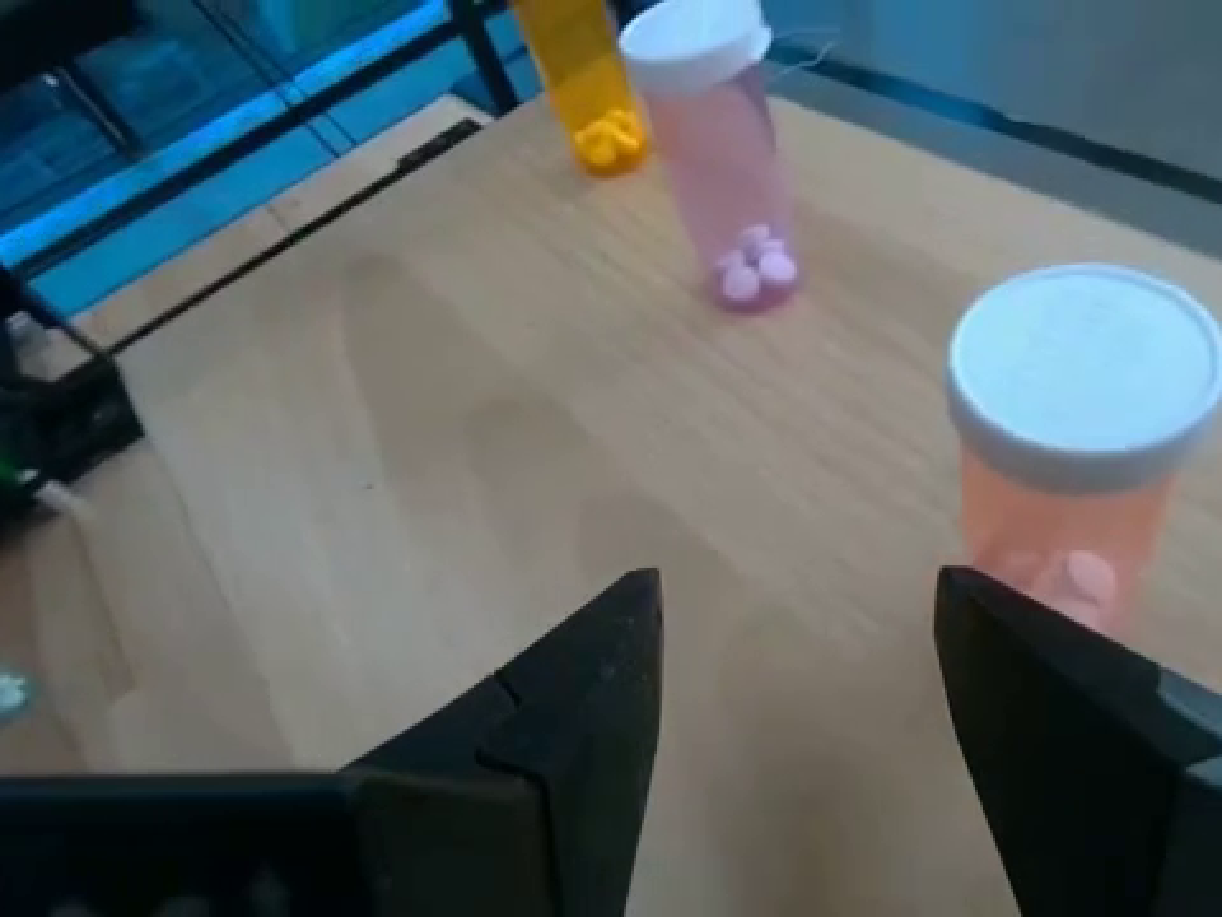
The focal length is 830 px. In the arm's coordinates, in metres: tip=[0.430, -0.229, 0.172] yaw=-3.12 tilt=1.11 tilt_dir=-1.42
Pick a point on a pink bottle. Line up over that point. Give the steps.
Pink bottle: pixel (698, 39)
Spot straight below the gripper: (841, 686)
Gap right in the picture: about -0.009 m
Gap up in the picture: about 0.093 m
Picture right, in the arm's axes = (cos(yaw), sin(yaw)) = (cos(-3.12), sin(-3.12)) = (-1.000, -0.022)
Picture up, in the arm's axes = (-sin(yaw), cos(yaw)) = (0.022, -1.000)
Move = gap right * picture right + gap up * picture up = -0.009 * (-1.000, -0.022) + 0.093 * (0.022, -1.000) = (0.011, -0.093) m
Target = tip + move = (0.430, -0.229) + (0.011, -0.093) = (0.441, -0.322) m
Distance to move = sqrt(0.011^2 + (-0.093)^2) = 0.094 m
Lined up before the move (within 0.02 m)? 0.094 >= 0.02, so no
